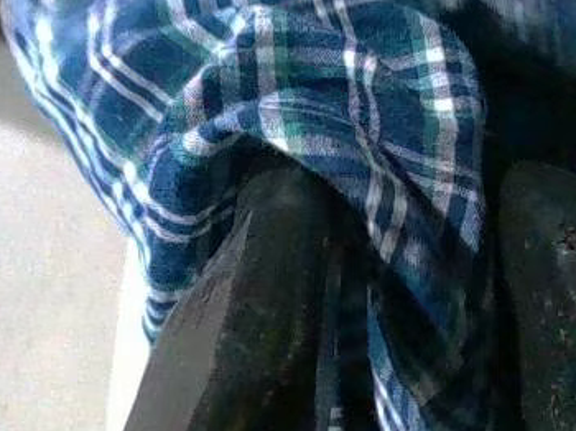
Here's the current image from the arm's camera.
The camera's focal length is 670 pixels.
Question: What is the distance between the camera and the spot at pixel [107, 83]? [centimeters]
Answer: Its depth is about 11.3 centimeters.

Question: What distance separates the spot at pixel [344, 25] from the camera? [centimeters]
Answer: 10.1 centimeters from the camera.

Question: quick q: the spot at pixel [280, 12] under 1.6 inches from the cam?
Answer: No.

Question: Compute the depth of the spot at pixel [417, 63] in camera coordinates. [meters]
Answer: Estimated at 0.095 meters.

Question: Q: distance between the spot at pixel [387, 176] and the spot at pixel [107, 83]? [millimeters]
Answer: Roughly 56 millimeters in a straight line.

